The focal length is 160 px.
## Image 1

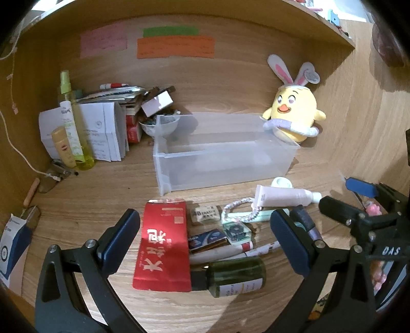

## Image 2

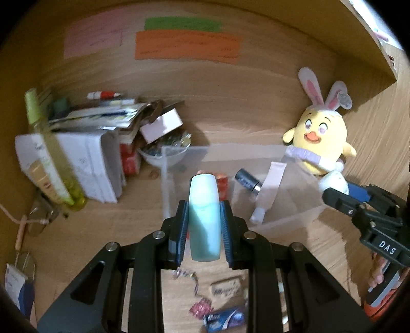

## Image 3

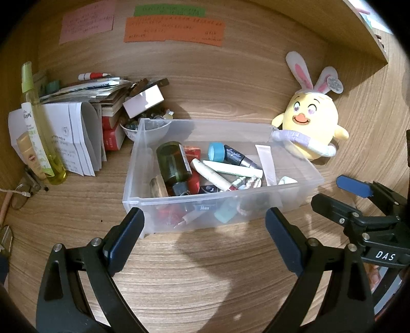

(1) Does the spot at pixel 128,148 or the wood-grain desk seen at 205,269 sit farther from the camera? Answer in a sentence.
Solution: The spot at pixel 128,148 is further away.
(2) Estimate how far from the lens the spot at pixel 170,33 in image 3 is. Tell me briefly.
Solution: 9.1 inches.
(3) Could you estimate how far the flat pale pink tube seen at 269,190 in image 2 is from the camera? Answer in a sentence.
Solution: The flat pale pink tube seen at 269,190 in image 2 sits about 10.4 inches away.
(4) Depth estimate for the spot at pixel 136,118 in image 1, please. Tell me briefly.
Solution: Close to 13.5 inches.
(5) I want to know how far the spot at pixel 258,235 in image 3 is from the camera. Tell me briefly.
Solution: 7.6 inches, roughly.
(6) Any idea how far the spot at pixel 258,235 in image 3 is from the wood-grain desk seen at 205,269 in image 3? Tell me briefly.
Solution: Close to 3.4 inches.
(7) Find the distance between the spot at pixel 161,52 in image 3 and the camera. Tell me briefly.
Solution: Around 10.0 inches.
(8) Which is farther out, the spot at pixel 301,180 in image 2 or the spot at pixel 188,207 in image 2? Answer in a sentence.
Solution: The spot at pixel 301,180 in image 2 is the farther one.
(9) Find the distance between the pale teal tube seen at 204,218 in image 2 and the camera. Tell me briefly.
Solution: 4.3 inches from the camera.
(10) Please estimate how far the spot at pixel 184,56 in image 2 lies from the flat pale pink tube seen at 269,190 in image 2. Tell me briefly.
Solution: Straight line: 11.8 inches.
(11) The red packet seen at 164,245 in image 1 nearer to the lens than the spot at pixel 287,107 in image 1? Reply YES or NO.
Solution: YES
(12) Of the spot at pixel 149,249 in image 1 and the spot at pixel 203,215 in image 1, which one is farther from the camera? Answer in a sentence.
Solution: The spot at pixel 203,215 in image 1 is the more distant one.
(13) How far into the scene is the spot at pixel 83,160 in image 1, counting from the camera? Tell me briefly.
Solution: Looks like 10.4 inches.
